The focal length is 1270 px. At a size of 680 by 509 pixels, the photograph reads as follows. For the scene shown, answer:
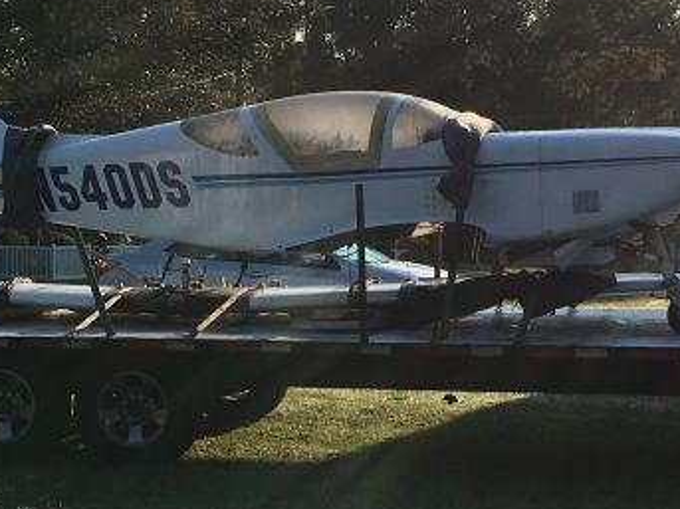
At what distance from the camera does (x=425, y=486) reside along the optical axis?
7.30 metres

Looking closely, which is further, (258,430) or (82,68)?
(82,68)

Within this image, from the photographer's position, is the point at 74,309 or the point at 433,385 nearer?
the point at 433,385

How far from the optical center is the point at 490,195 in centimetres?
820

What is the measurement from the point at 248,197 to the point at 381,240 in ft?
3.09

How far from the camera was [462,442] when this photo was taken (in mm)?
8750

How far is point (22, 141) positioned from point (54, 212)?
0.57 m

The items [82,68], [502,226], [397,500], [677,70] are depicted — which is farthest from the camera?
[677,70]

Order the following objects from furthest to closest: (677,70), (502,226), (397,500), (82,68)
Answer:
1. (677,70)
2. (82,68)
3. (502,226)
4. (397,500)

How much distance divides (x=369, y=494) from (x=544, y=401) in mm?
3797

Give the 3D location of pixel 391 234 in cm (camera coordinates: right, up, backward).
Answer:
(34, 13, -840)

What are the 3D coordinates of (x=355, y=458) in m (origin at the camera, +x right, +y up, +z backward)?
(0.10, -1.30, -8.19)

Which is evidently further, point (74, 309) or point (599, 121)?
point (599, 121)

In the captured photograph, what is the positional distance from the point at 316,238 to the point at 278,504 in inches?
84.4

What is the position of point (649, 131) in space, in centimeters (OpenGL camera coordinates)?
(197, 79, -820)

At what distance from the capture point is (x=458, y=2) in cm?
5037

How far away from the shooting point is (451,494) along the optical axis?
7.08 m

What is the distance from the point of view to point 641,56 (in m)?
43.2

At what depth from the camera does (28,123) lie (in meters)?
30.6

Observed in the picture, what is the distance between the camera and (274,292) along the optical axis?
28.7 ft

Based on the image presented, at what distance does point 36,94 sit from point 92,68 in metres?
1.52

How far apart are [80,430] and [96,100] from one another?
2394cm

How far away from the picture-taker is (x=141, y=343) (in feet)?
25.5
